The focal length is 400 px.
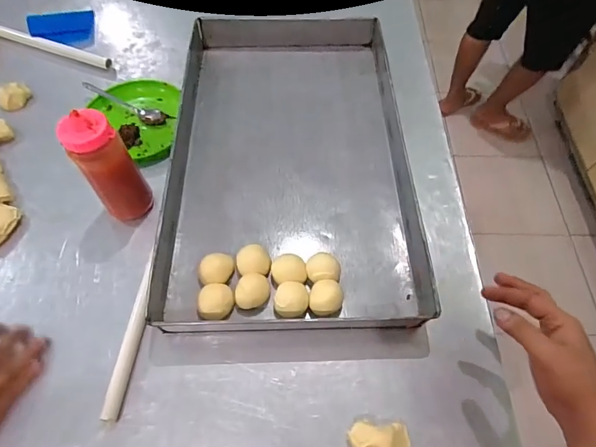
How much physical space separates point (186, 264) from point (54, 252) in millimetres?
197

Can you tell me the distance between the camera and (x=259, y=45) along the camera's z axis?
2.608 feet

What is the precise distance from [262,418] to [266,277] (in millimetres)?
177

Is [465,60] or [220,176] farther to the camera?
[465,60]

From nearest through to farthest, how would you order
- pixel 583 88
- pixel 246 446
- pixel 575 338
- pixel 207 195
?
pixel 575 338 → pixel 246 446 → pixel 207 195 → pixel 583 88

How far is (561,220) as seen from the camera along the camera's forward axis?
152.7 centimetres

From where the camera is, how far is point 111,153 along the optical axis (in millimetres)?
502

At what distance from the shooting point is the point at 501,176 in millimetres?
1545

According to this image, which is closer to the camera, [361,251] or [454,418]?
[454,418]

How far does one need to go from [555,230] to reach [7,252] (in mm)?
1679

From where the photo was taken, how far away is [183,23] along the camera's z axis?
2.862 feet

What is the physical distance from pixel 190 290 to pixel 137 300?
70 mm

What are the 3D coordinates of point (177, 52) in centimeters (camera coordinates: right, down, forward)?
(-24.6, -34.9, 81.4)

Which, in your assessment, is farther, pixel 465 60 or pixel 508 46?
pixel 508 46

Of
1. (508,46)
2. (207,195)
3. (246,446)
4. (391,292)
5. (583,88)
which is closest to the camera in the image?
(246,446)

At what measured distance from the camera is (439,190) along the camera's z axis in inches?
25.47

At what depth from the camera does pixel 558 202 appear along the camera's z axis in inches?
62.11

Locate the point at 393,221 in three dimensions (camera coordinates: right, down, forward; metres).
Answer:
(0.147, -0.003, 0.615)

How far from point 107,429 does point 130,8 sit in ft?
2.772

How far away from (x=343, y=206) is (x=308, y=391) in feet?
0.917

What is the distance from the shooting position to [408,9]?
82.9cm

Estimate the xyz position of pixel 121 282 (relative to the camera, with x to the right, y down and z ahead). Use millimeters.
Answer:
(-249, 83, 563)

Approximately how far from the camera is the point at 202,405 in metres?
0.485
